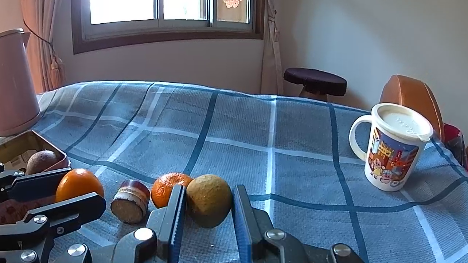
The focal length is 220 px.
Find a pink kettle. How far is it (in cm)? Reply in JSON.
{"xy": [18, 113], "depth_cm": 36.0}
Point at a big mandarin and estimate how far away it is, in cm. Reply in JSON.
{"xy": [162, 187], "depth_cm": 20.2}
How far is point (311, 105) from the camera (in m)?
0.342
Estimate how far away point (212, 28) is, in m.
1.702
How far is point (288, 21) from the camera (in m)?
2.148
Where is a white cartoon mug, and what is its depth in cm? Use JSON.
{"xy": [387, 118], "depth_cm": 22.5}
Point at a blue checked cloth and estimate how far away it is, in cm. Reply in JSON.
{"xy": [124, 120], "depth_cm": 36.9}
